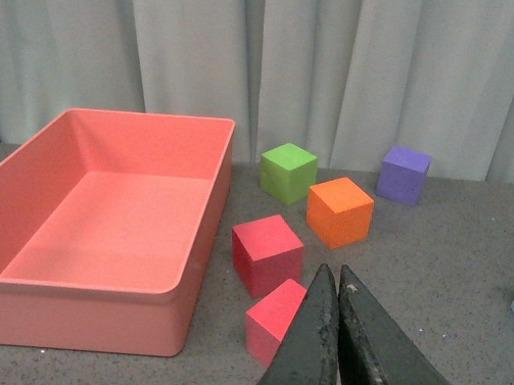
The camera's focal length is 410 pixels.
Before the grasp: does the purple cube fit within a 81 mm grip aperture?
Yes.
Checking: how far is the purple cube from my camera right now in millimetres?
595
